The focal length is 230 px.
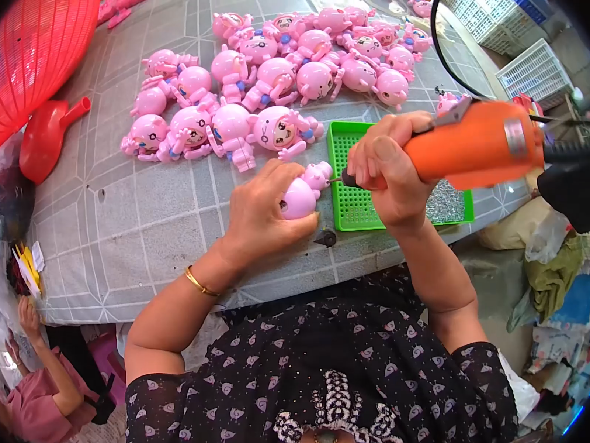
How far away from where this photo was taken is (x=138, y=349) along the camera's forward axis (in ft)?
0.652

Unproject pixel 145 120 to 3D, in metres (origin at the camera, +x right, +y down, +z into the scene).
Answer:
(-0.207, -0.142, 0.244)

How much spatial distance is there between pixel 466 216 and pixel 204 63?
1.694 ft

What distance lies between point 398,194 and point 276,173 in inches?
5.30

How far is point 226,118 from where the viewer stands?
0.830 feet

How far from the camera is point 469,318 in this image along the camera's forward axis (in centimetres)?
20.8

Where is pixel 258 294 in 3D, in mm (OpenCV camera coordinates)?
(-49, 99, 296)

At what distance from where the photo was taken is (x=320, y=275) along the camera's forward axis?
30.1 centimetres

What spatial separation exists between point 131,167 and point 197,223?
0.157 meters

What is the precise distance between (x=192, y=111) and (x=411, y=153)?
0.854ft

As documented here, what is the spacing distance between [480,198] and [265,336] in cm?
44.0

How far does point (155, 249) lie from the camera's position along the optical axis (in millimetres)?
290

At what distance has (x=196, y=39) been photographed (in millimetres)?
295

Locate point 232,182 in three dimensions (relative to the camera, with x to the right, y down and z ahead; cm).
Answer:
(-8.5, -5.3, 30.1)

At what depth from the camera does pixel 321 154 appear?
0.309 metres

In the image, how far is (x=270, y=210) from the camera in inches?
8.98

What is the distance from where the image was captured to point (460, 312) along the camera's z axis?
0.224 m
